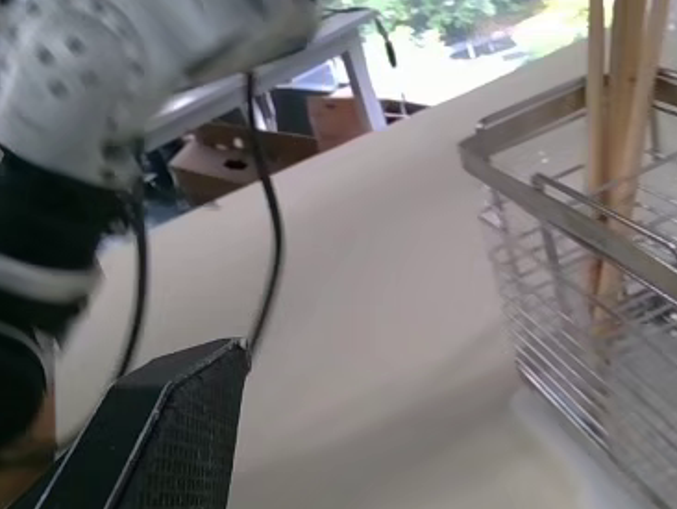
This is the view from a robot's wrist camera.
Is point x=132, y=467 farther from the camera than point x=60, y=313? no
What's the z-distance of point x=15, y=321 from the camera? Along the camera's viewing axis, point x=15, y=321 is 283 mm out.
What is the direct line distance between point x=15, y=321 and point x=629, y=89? The distance separating point x=15, y=321 and point x=629, y=89 is roughly 255 mm.
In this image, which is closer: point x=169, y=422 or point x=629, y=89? Comparing point x=169, y=422 and point x=629, y=89, the smaller distance from the camera belongs to point x=169, y=422.
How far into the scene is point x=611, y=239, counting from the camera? The distance from the camera to point x=611, y=239 comes out to 208 mm.
